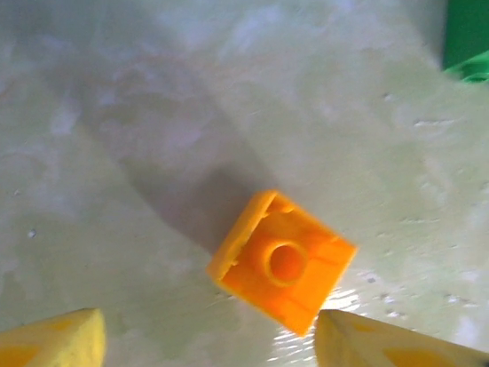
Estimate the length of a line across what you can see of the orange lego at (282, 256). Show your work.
Physical size: about 3.3 cm
Opposite edges: (253, 305), (309, 214)
Size in the image = sqrt((309 - 253)^2 + (305 - 214)^2) = 107 px
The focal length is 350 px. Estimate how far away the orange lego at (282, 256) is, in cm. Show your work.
Depth = focal length * physical size / size in the image = 350 * 3.3 / 107 = 10.8 cm
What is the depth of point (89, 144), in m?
0.114
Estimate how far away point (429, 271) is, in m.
0.132
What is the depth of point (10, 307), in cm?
11.0
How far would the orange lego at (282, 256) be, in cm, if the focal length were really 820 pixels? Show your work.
Depth = focal length * physical size / size in the image = 820 * 3.3 / 107 = 25.3 cm
